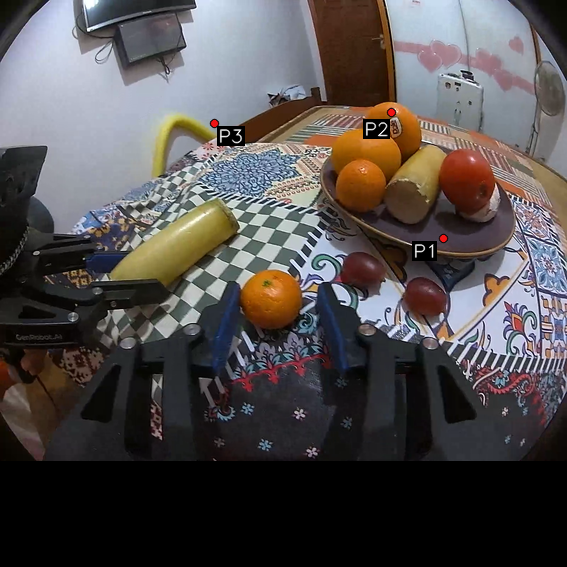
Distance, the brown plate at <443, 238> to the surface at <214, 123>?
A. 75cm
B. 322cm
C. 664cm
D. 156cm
D. 156cm
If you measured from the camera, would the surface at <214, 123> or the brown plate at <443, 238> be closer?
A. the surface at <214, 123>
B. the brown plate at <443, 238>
B. the brown plate at <443, 238>
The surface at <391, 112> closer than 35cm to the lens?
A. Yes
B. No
A. Yes
